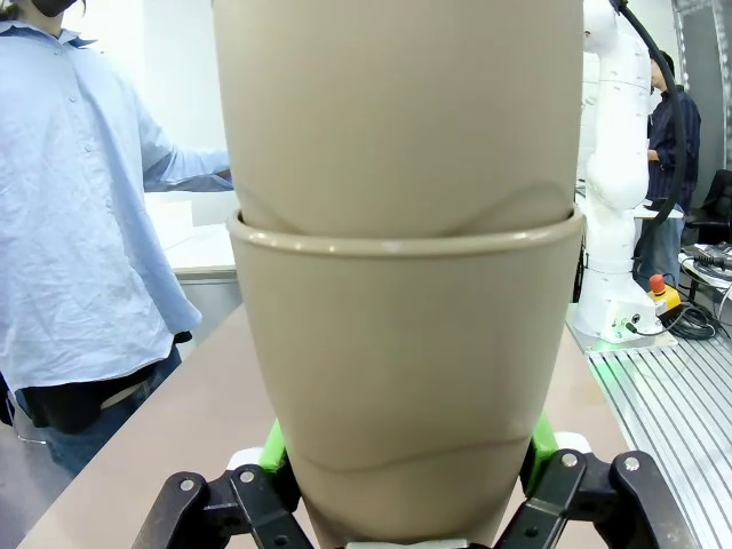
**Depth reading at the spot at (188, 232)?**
1538 millimetres

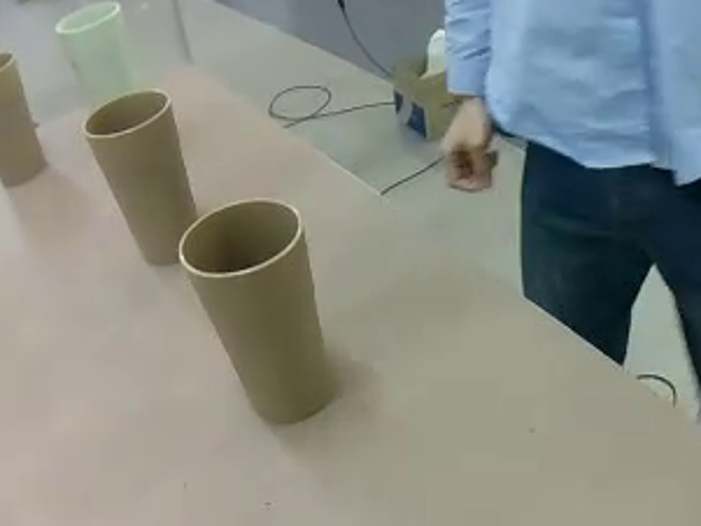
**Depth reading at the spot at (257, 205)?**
627 millimetres

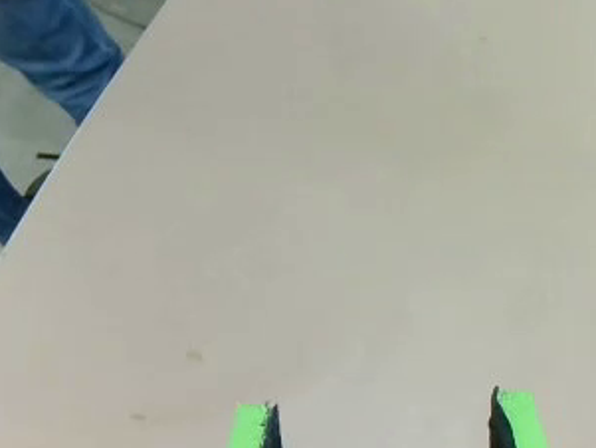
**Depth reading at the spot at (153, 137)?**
626 millimetres

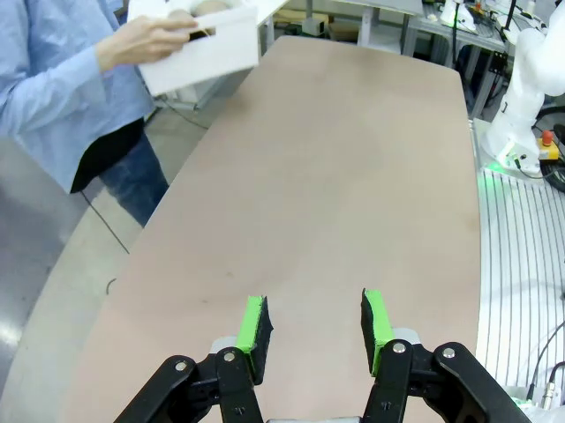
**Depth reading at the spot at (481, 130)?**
881 millimetres

